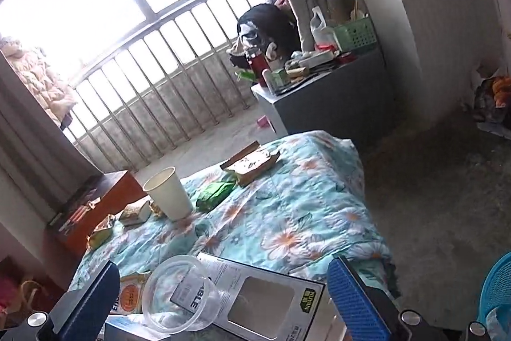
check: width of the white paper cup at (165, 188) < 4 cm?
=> No.
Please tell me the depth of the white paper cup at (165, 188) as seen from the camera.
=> 48.3 cm.
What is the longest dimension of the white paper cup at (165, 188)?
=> 9.6 cm.
